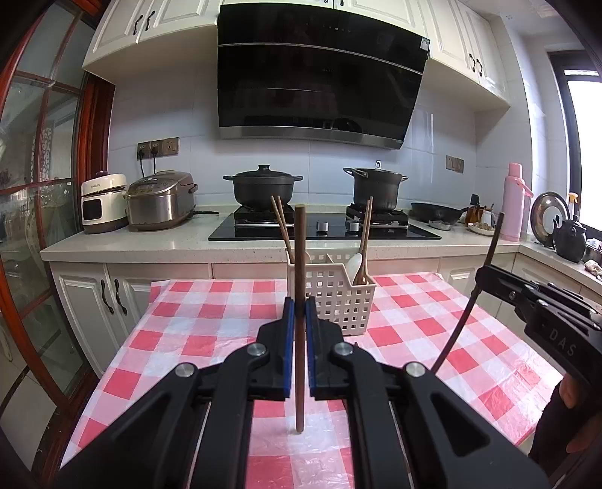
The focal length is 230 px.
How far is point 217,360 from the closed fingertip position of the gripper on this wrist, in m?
0.275

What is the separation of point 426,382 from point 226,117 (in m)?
1.075

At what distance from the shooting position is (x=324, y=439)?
0.203 m

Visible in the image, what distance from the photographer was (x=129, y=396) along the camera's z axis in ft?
0.696

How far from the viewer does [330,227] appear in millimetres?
810

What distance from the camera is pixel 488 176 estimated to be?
1.130 m

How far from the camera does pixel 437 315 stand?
17.67 inches

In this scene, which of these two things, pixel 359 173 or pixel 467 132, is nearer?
pixel 359 173

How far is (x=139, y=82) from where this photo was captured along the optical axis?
81.0 cm

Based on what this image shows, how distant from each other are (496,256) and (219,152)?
139.3 centimetres

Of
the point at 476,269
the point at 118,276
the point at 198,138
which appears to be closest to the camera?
the point at 118,276

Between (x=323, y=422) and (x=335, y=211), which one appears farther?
(x=335, y=211)

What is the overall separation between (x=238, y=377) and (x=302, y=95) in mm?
1035

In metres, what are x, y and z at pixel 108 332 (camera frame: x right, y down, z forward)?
(-0.732, 0.323, 0.615)

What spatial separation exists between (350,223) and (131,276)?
71.3cm

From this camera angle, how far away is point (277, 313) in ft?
1.552

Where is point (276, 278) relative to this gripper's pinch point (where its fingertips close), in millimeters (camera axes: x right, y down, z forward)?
(-64, 51, 501)

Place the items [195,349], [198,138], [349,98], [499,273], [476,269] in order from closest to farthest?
[499,273], [195,349], [476,269], [349,98], [198,138]

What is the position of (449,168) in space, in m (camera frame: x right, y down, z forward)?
(0.968, -0.513, 1.216)

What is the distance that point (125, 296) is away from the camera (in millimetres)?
589

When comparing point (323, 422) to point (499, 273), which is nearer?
point (499, 273)

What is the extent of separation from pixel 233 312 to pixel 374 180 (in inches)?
26.74

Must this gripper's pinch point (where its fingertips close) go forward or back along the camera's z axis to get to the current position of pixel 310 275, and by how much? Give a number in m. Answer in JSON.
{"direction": "forward", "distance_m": 0.221}

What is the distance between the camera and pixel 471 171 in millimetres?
1240

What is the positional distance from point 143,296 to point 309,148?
0.974m

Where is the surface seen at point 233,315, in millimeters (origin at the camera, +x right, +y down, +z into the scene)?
(-138, 140, 452)

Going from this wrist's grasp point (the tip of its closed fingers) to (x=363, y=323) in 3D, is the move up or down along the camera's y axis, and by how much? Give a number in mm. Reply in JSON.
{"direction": "down", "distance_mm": 102}
